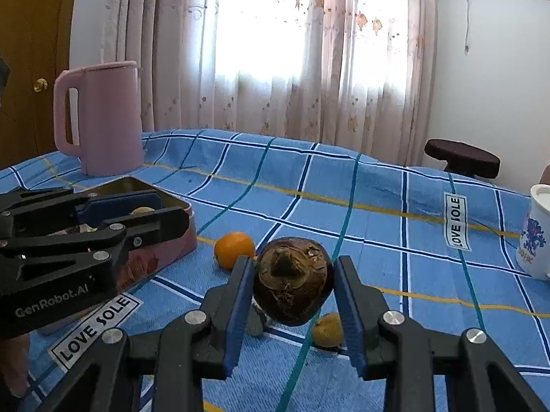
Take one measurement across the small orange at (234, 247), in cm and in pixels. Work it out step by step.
Physical size ≈ 3.9 cm
Edge pixels: (215, 258), (251, 239)
Size in pixels = √((251 - 215)² + (258 - 239)²) = 41 px
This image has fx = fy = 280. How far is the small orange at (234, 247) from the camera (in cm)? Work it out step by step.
Depth = focal length · physical size / size in pixels = 280 · 3.9 / 41 = 26.6 cm
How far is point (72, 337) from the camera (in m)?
0.147
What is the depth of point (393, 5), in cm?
162.8
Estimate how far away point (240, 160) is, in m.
0.474
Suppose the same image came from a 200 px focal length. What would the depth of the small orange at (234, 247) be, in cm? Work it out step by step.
Depth = focal length · physical size / size in pixels = 200 · 3.9 / 41 = 19.0 cm
